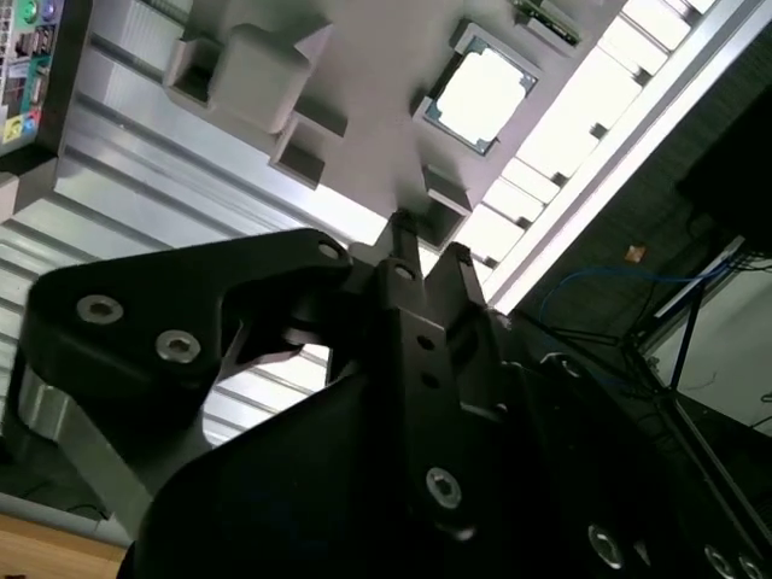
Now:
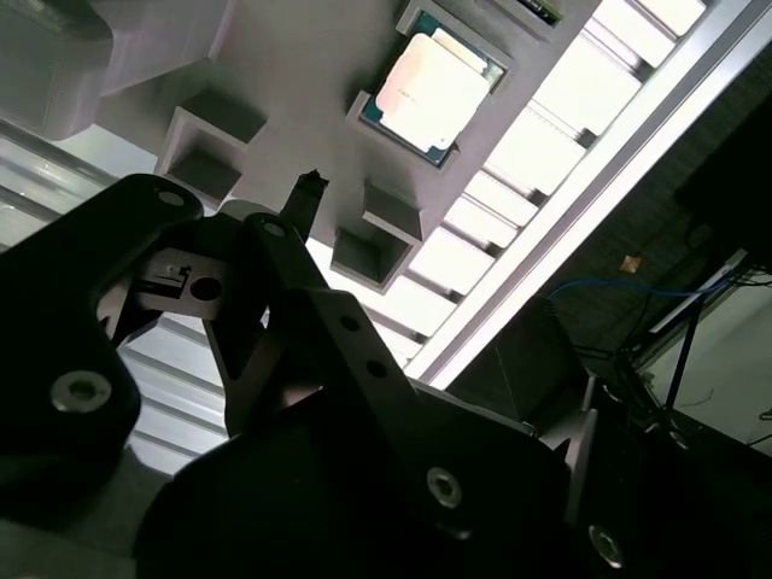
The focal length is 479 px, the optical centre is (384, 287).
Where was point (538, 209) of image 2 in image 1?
[560, 188]
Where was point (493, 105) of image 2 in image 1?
[527, 106]
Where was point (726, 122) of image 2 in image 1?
[724, 117]
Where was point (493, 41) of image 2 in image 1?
[528, 57]
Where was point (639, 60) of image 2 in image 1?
[640, 69]
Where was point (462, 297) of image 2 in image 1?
[497, 263]
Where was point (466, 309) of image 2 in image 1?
[499, 274]
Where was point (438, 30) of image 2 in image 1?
[486, 50]
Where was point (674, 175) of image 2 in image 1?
[675, 168]
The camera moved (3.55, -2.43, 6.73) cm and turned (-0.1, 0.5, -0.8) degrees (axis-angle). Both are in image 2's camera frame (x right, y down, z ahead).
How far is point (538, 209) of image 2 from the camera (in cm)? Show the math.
In image 1: (560, 188)
Lens distortion: small
With the camera's turn undone = (560, 188) rotated by (0.1, -0.5, 0.8) degrees = (557, 190)
Shift in x = 557 − 538 = 19 px
Pixels from centre = 557 − 384 = 173 px
Depth = (focal length × move right − pixels from centre × move ahead) / shift = (479 × 3.55 − 173 × 6.73) / 19 = (1700.45 − 1164.29) / 19 = 536.16 / 19 = 28.2 cm
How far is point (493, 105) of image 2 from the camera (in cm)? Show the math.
In image 1: (527, 106)
Lens distortion: small
With the camera's turn undone = (527, 106) rotated by (0.1, -0.5, 0.8) degrees = (525, 107)
Shift in x = 525 − 493 = 32 px
Pixels from centre = 525 − 384 = 141 px
Depth = (focal length × move right − pixels from centre × move ahead) / shift = (479 × 3.55 − 141 × 6.73) / 32 = (1700.45 − 948.93) / 32 = 751.52 / 32 = 23.5 cm
